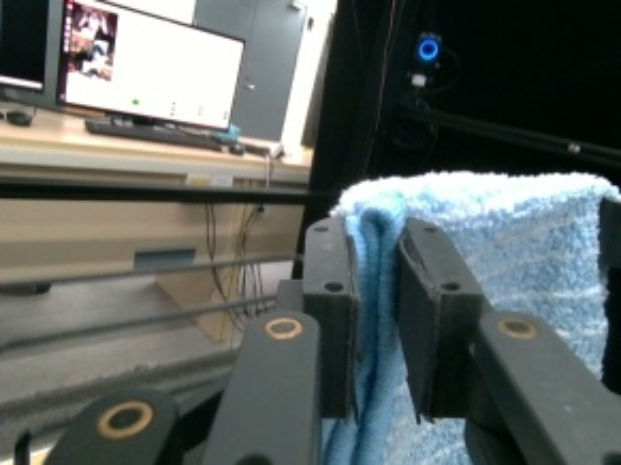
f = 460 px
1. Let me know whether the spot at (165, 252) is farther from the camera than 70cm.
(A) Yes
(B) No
A
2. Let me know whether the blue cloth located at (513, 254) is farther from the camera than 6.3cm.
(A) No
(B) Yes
B
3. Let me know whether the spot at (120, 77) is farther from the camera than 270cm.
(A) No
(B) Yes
A
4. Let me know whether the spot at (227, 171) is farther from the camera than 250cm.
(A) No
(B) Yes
A
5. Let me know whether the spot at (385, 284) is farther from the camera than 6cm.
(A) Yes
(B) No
A
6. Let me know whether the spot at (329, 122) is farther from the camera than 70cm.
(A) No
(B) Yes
B
